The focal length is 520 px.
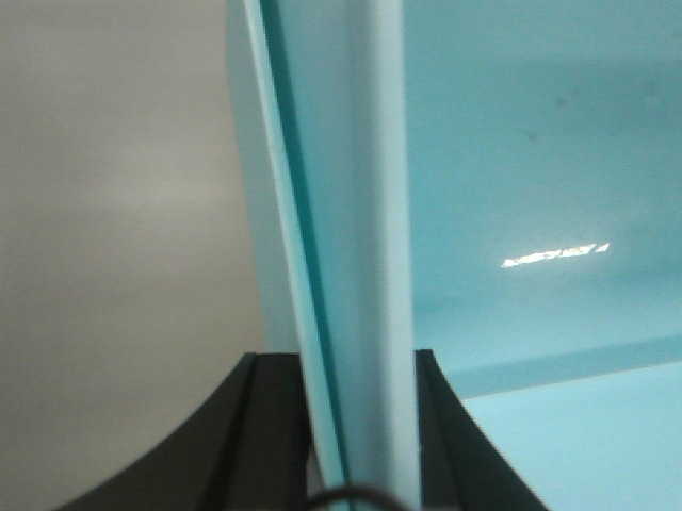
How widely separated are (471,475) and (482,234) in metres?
0.165

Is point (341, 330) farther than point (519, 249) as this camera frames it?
No

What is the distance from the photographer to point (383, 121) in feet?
0.222

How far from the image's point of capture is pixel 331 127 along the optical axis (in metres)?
0.090

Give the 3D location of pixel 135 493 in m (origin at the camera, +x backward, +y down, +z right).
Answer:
(-0.064, 0.032, -0.023)

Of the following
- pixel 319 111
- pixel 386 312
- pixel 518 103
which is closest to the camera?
pixel 386 312

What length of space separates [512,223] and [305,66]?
5.77 inches

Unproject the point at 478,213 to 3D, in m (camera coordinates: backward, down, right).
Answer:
(-0.220, -0.008, 0.062)

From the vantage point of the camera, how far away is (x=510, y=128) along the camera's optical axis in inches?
8.25

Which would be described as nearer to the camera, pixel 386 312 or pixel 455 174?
pixel 386 312

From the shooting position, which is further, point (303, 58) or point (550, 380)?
point (550, 380)

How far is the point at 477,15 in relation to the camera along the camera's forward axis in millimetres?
197

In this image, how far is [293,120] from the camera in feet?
0.368

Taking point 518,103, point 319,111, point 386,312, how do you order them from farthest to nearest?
point 518,103 → point 319,111 → point 386,312

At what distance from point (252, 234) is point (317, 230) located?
24.2 cm

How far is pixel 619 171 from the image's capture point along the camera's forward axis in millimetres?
216

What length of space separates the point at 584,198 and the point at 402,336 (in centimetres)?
17.8

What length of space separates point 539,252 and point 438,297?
0.151 ft

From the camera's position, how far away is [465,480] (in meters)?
0.067

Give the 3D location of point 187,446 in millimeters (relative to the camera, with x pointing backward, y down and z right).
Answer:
(-74, 30, -20)

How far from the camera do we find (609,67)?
0.211 m

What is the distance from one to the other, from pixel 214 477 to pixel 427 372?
42 mm

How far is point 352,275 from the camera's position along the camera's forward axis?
8.6cm
